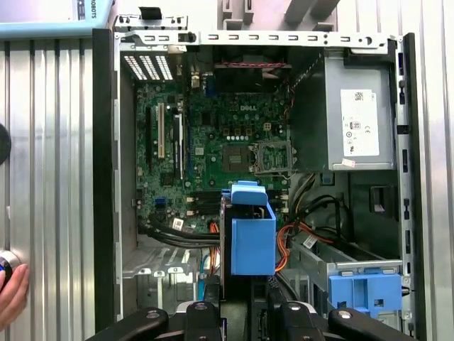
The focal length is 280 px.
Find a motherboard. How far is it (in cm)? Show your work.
Position in the image: (203, 140)
Endpoints: (136, 155), (293, 154)
Apparent span = √((293 - 136)² + (155 - 154)²) = 157 px
Physical span ≈ 24.6 cm
Depth = focal length × physical span / apparent span = 280 × 24.6 / 157 = 43.9 cm
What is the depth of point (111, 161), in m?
0.293
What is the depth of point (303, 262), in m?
0.390
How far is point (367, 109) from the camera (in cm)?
32.5
